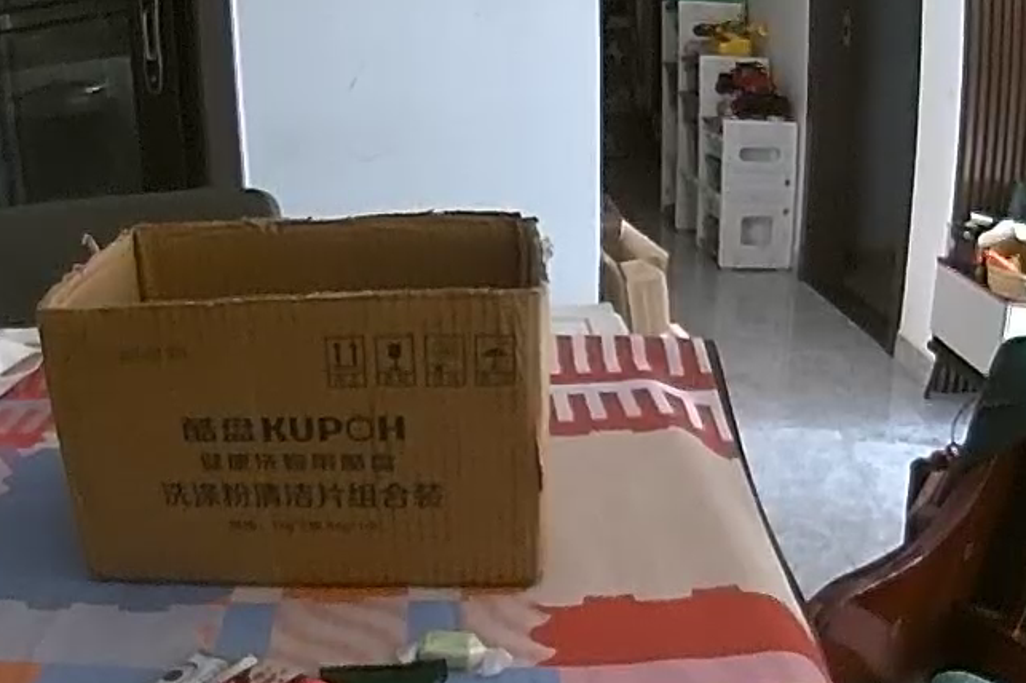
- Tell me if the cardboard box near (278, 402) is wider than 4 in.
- yes
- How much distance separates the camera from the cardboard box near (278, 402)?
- 17.0 in
